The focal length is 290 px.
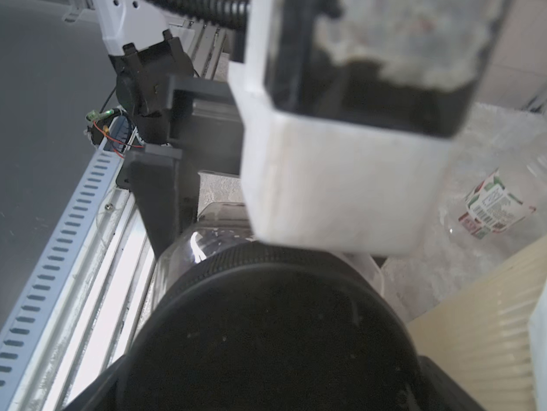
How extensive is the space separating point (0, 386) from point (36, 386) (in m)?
0.032

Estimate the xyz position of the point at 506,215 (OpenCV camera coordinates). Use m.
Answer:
(0.295, 0.011, 0.373)

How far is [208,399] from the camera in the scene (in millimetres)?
78

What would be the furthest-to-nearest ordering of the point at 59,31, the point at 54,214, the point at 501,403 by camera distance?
the point at 59,31, the point at 54,214, the point at 501,403

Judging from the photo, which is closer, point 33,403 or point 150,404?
point 150,404

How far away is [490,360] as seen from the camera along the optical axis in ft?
0.614

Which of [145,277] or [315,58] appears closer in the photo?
[315,58]

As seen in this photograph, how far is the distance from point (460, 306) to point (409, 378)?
0.589 feet

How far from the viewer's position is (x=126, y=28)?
0.317m

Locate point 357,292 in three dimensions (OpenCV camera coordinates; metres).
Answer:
(0.021, 0.021, 0.075)

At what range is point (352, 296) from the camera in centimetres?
7.5

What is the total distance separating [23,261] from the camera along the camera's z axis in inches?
13.64

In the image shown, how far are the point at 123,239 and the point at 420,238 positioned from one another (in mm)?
397

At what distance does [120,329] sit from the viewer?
0.329 meters

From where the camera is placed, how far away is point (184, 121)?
12.8 cm

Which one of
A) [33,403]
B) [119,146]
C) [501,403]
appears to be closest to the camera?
[501,403]

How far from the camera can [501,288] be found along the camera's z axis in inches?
7.37

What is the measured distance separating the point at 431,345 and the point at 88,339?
0.343 metres

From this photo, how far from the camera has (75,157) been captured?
0.429 metres

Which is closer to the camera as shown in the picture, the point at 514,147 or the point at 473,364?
the point at 473,364

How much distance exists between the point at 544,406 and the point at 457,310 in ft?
0.370

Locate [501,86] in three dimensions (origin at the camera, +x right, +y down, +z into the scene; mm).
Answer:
(515, -250, 662)

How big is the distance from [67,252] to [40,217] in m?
0.064
